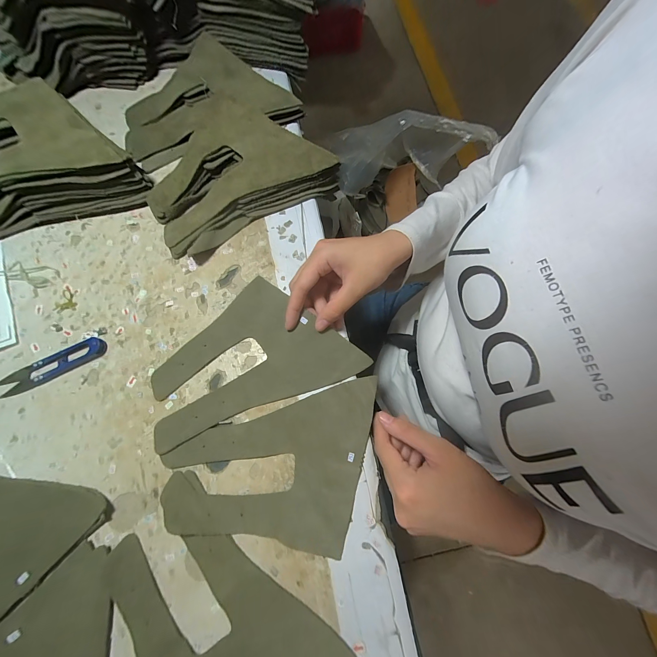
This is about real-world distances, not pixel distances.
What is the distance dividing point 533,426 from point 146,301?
0.36m

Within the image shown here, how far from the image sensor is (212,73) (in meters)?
0.38

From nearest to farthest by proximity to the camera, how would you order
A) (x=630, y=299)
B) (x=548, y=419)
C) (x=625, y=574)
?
(x=630, y=299) → (x=548, y=419) → (x=625, y=574)

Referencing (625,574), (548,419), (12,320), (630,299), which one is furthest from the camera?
(12,320)

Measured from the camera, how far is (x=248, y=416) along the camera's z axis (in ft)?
0.90

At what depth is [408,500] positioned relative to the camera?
0.671 feet

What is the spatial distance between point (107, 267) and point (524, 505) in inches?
17.60

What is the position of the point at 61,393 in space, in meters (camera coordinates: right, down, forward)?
(-0.261, 0.064, 0.278)

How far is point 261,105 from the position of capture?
13.61 inches

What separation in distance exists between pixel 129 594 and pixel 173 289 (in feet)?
0.89

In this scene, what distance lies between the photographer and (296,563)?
242 millimetres

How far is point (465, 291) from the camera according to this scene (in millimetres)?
209

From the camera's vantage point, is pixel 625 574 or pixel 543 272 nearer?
pixel 543 272

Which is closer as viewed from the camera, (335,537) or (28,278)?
(335,537)

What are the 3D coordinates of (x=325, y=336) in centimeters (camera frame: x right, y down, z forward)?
(-0.3, 0.8, 28.5)

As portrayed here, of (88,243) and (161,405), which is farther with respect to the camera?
(88,243)

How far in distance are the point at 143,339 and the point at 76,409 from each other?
86 millimetres

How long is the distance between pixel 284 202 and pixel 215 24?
25.8 cm

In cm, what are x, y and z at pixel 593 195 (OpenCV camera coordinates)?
(13.6, -6.8, 14.6)

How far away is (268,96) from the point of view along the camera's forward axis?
357mm

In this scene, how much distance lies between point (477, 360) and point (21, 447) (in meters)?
0.41

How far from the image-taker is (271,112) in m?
0.35

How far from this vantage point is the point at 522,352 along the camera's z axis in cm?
17.7
